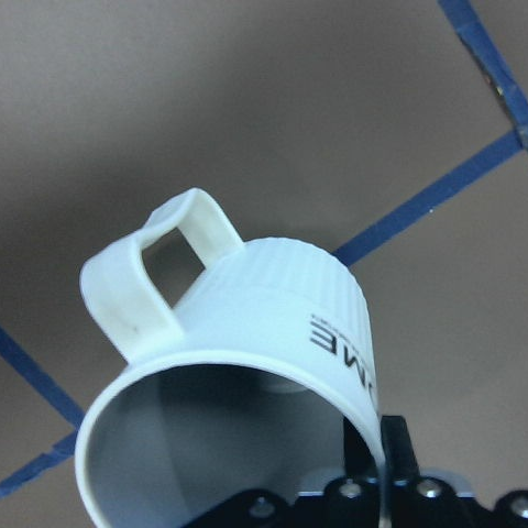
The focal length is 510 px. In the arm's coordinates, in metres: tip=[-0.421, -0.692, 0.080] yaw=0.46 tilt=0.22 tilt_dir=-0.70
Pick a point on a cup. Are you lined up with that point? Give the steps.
Cup: pixel (243, 330)
Where the gripper would land: (345, 343)
Error right in the picture ≈ -0.036 m
Error up in the picture ≈ 0.049 m
Picture right, in the arm's axes = (cos(yaw), sin(yaw)) = (cos(0.46), sin(0.46)) = (0.896, 0.444)
Picture up, in the arm's axes = (-sin(yaw), cos(yaw)) = (-0.444, 0.896)
Move = error right · picture right + error up · picture up = -0.036 · (0.896, 0.444) + 0.049 · (-0.444, 0.896) = (-0.054, 0.028) m
New position = tip + move = (-0.421, -0.692) + (-0.054, 0.028) = (-0.475, -0.664) m
Length of the move = √((-0.054)² + 0.028²) = 0.061 m
Lined up (within 0.02 m)? 0.061 ≥ 0.02, so no
